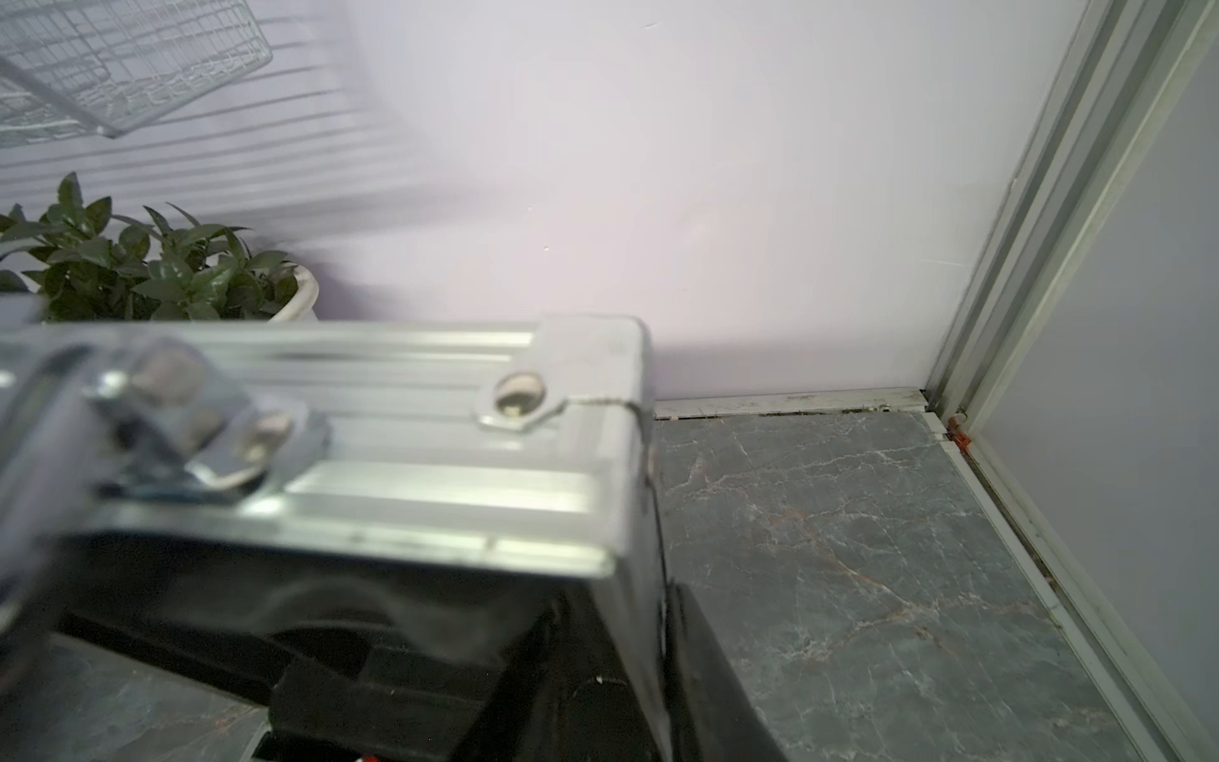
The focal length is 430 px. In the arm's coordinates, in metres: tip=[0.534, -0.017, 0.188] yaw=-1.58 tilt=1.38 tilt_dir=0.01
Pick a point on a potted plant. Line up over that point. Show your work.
Potted plant: pixel (159, 274)
Where the gripper would land: below the picture
Error right in the picture ≈ -0.261 m
Error up in the picture ≈ 0.181 m
Picture right, in the arm's axes = (cos(yaw), sin(yaw)) = (cos(-1.58), sin(-1.58)) = (-0.009, -1.000)
Picture up, in the arm's axes = (-sin(yaw), cos(yaw)) = (1.000, -0.009)
Move = error right × picture right + error up × picture up = -0.261 × (-0.009, -1.000) + 0.181 × (1.000, -0.009) = (0.183, 0.259) m
Goal = tip + move = (0.534, -0.017) + (0.183, 0.259) = (0.717, 0.242) m
Length of the move = √(0.183² + 0.259²) = 0.317 m
Already lined up (within 0.02 m)? 0.317 ≥ 0.02, so no
